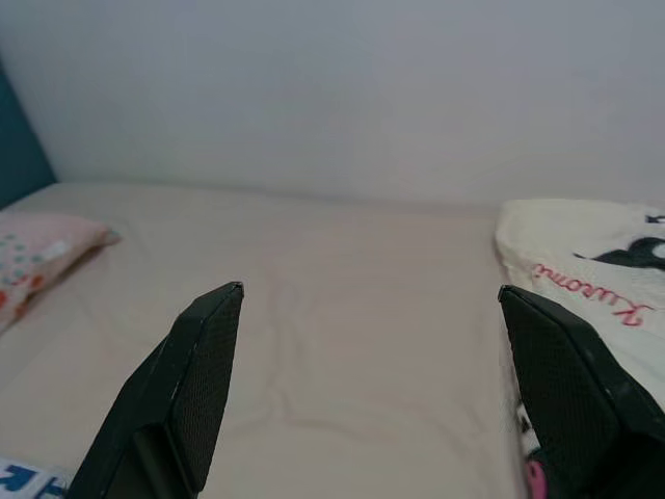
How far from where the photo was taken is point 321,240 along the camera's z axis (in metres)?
0.82

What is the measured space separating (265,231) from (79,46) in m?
0.61

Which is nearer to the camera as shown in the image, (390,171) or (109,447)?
(109,447)

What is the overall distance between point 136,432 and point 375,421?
46.8 centimetres

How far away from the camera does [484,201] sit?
0.87 metres

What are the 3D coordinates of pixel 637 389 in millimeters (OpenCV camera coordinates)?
(50, 24, 70)

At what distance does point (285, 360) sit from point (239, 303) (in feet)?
1.63

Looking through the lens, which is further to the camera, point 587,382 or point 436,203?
point 436,203

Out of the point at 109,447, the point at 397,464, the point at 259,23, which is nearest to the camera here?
the point at 109,447

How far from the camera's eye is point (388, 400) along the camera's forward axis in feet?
1.69

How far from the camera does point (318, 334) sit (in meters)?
0.62

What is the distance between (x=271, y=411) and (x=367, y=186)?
54.9 centimetres

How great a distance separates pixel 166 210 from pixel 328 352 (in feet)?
1.86

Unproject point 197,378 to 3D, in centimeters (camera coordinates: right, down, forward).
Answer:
(-2.5, 2.4, 7.8)

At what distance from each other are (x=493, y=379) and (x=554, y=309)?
1.575 ft

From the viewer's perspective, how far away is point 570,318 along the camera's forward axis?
87 millimetres

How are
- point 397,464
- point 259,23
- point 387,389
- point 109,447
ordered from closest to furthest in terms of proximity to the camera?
point 109,447 < point 397,464 < point 387,389 < point 259,23

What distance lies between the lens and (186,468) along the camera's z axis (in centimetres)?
7.2

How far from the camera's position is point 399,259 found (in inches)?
29.75

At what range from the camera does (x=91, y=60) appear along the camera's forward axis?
0.95m

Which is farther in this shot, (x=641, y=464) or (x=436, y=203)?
(x=436, y=203)

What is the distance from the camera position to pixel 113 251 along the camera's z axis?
0.84 m

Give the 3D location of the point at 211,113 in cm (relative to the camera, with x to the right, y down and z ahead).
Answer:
(-27.3, -29.4, 94.0)
